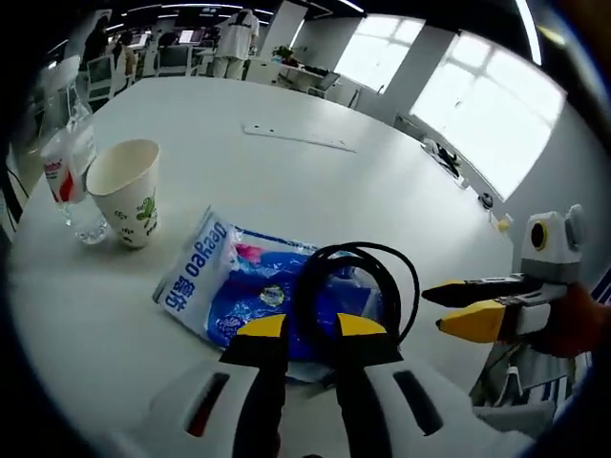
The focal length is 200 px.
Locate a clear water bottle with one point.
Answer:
(73,167)

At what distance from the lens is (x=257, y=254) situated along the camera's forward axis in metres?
0.172

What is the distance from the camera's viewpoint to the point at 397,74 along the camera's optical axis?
2.273 metres

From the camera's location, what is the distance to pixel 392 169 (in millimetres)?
527

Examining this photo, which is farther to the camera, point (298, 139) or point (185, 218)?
point (298, 139)

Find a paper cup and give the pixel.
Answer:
[129,191]

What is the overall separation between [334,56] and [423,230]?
499.5 centimetres

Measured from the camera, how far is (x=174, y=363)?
0.098 meters

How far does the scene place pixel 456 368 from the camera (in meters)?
0.174

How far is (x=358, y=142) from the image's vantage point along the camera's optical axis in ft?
1.846

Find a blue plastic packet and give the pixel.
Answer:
(215, 272)

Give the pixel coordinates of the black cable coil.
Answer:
(359, 286)

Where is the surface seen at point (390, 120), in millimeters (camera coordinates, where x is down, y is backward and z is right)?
(-968, -1546, 719)

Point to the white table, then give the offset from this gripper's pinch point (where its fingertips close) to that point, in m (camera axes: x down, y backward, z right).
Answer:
(286, 172), offset (-0.137, -0.183, -0.037)

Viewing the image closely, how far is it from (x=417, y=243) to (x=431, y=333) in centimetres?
16.6

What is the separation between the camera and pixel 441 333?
8.27 inches

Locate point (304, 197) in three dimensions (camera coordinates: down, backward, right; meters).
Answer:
(-0.041, -0.280, -0.011)

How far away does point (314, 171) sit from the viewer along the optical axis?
0.339 metres

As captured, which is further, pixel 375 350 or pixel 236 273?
pixel 236 273

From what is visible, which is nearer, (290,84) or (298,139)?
(298,139)

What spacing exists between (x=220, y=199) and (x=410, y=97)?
10.279 ft

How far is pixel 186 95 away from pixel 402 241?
65.0 centimetres
